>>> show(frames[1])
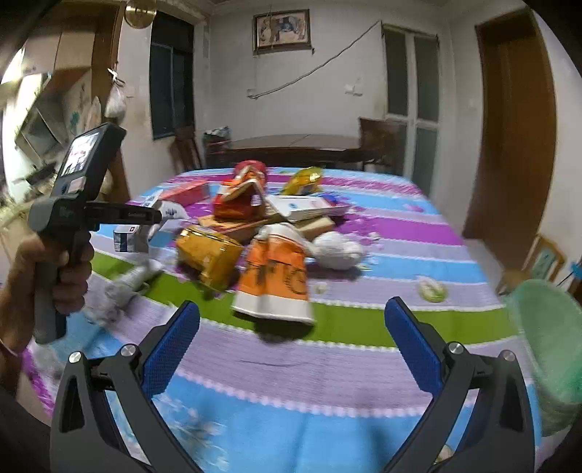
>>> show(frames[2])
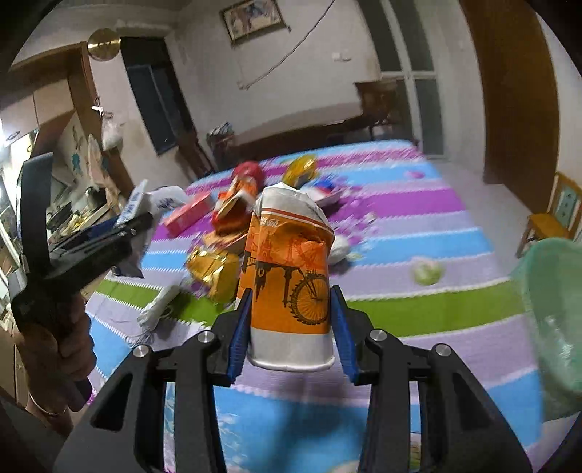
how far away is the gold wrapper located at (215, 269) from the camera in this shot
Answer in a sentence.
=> Seen from the camera, the gold wrapper located at (215, 269) lies at a depth of 0.266 m.
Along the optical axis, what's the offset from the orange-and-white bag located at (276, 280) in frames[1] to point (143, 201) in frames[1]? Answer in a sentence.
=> Measured from the camera, point (143, 201) in frames[1] sits behind the orange-and-white bag located at (276, 280) in frames[1] by 0.331 m.
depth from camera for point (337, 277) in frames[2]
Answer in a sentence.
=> The distance between the camera and point (337, 277) in frames[2] comes out to 0.250 m.
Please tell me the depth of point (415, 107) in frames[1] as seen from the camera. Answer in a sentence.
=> Looking through the camera, point (415, 107) in frames[1] is about 1.747 m away.
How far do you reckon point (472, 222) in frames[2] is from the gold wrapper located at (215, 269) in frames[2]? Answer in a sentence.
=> As the crow flies, point (472, 222) in frames[2] to the gold wrapper located at (215, 269) in frames[2] is 0.363 m.
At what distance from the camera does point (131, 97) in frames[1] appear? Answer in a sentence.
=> The z-distance from the camera to point (131, 97) in frames[1] is 1.039 m.
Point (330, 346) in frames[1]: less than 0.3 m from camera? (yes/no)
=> yes
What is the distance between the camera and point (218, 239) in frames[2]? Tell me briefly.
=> Point (218, 239) in frames[2] is at a depth of 0.330 m.
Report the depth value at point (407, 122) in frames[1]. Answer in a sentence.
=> The picture puts point (407, 122) in frames[1] at a depth of 1.855 m.
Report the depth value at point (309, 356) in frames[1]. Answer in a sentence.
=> The distance between the camera and point (309, 356) in frames[1] comes out to 0.158 m.
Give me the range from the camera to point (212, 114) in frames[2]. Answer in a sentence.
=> Point (212, 114) in frames[2] lies at roughly 2.146 m from the camera.
